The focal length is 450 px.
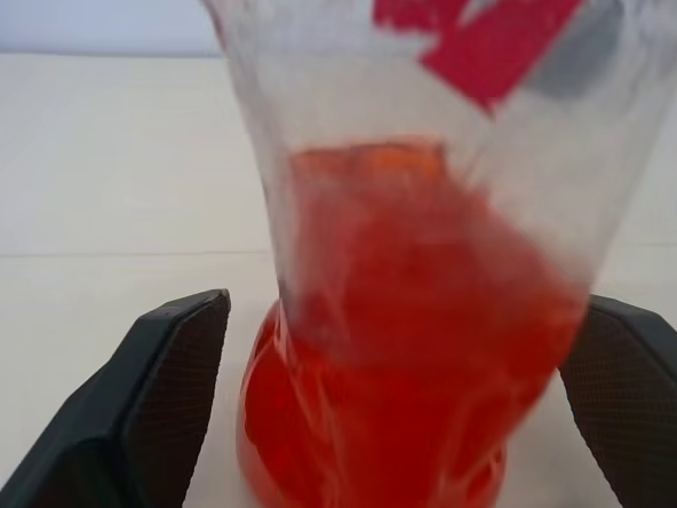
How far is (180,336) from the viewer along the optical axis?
0.074 metres

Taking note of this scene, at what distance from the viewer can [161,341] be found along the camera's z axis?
0.070 m

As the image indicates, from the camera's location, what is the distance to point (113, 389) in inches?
2.42

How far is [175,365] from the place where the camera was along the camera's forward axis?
7.1 centimetres

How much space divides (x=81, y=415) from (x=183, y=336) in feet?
0.063

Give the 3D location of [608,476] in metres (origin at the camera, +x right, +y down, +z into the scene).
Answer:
(0.047, 0.039, 0.075)

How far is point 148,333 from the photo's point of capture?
7.1 centimetres

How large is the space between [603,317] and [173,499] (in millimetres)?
77

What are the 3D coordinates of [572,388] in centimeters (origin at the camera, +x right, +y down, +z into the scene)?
(4.6, 2.6, 8.6)

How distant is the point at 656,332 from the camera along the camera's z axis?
7.1 centimetres

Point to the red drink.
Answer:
(396, 376)

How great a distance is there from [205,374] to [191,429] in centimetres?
1.1

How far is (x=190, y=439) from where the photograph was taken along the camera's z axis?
0.245 feet

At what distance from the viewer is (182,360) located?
0.074 m
